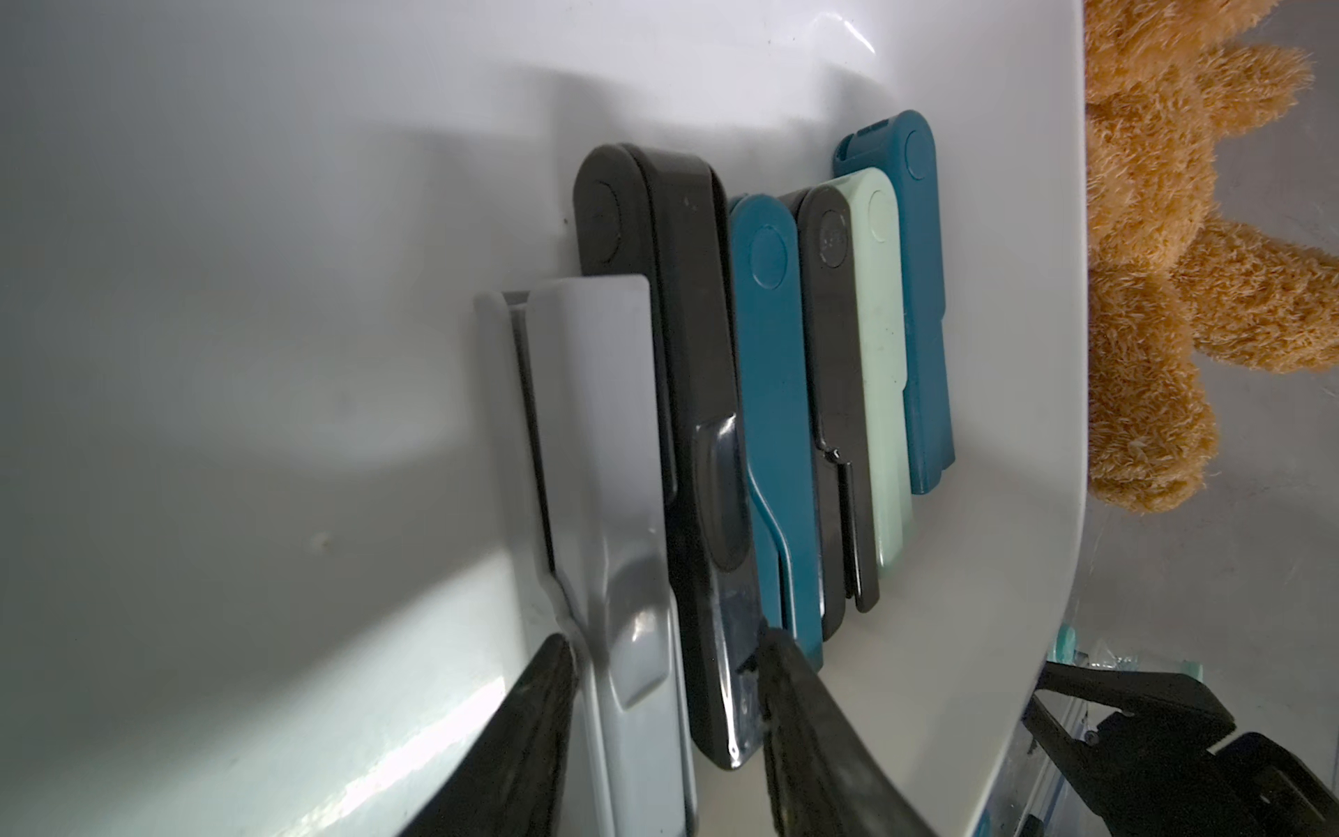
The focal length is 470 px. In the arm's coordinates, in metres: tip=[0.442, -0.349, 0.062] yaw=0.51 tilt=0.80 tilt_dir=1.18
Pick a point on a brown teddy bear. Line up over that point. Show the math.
Brown teddy bear: at (1192, 283)
Spot straight below the gripper: (666, 664)
Offset right in the image ~ 0.349 m
Offset up in the image ~ 0.111 m
Image right, in the arm's axes = (cos(yaw), sin(yaw)) = (cos(0.51), sin(0.51)) = (0.873, 0.488)
Image up, in the arm's axes = (-sin(yaw), cos(yaw)) = (-0.488, 0.873)
Move = offset right * image right + offset up * image up = 0.349 * (0.873, 0.488) + 0.111 * (-0.488, 0.873) = (0.251, 0.267) m
Target = tip + move = (0.442, -0.349) + (0.251, 0.267) = (0.693, -0.082) m
Length of the move = sqrt(0.251**2 + 0.267**2) = 0.366 m
Lined up before the move (within 0.02 m)? 0.366 >= 0.02, so no
